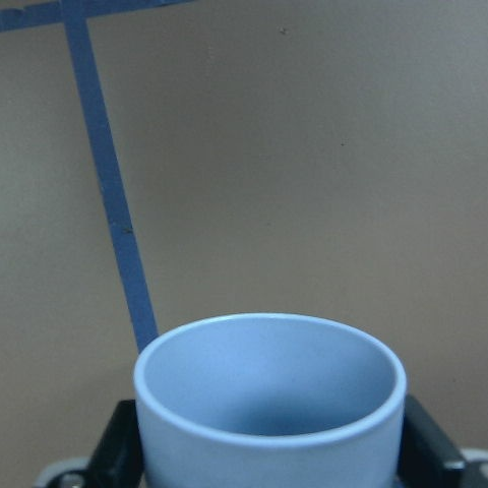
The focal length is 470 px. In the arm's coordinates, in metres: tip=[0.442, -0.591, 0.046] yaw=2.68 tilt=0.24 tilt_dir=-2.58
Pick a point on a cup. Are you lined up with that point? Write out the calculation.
Cup: at (254, 401)
Spot straight below the gripper: (263, 415)
Error right in the image: about 0.000 m
Error up in the image: about -0.001 m
Image right, in the arm's axes = (cos(yaw), sin(yaw)) = (cos(2.68), sin(2.68)) = (-0.895, 0.445)
Image up, in the arm's axes = (-sin(yaw), cos(yaw)) = (-0.445, -0.895)
Move = error right * image right + error up * image up = 0.000 * (-0.895, 0.445) + (-0.001) * (-0.445, -0.895) = (0.000, 0.001) m
New position = tip + move = (0.442, -0.591) + (0.000, 0.001) = (0.442, -0.590) m
Distance to move = sqrt(0.000^2 + 0.001^2) = 0.001 m
Lined up (within 0.02 m)? 0.001 < 0.02, so yes
